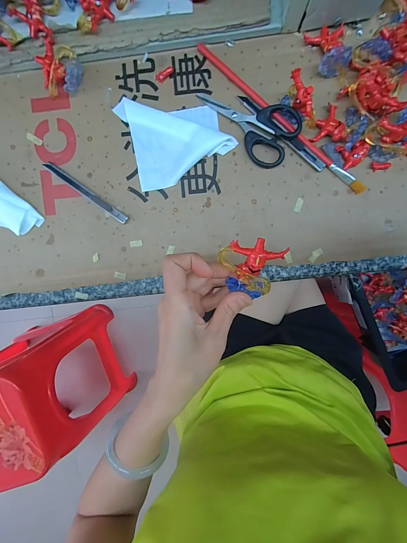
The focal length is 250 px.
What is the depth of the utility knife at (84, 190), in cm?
31.6
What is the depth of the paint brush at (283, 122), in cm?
29.8
